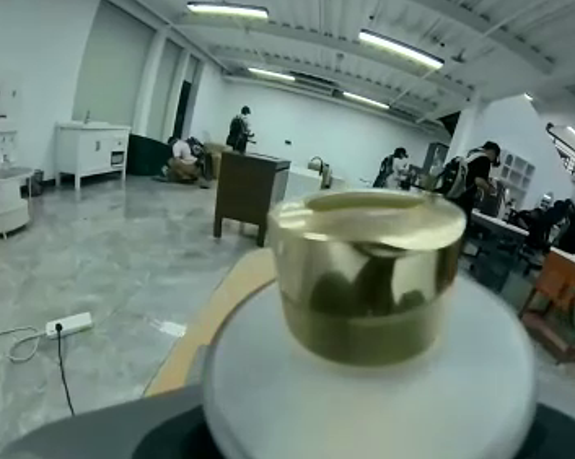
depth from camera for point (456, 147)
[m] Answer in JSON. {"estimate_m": 3.19}
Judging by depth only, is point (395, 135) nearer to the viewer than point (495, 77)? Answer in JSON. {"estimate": false}
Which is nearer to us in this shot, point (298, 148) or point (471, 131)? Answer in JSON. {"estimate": "point (471, 131)"}
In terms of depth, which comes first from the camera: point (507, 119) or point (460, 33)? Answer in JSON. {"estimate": "point (460, 33)"}
